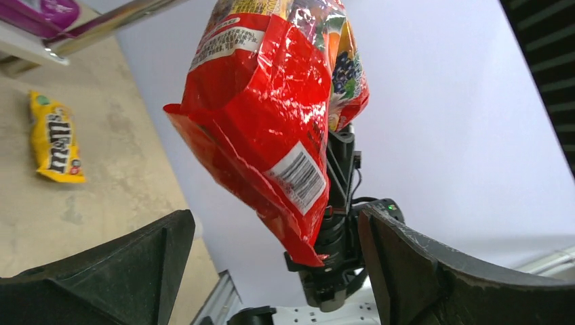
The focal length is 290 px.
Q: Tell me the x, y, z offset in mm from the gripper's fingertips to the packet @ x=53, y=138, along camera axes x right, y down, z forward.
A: (-299, -60, 222)
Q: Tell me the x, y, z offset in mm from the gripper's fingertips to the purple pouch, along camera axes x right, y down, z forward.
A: (-267, -189, 171)
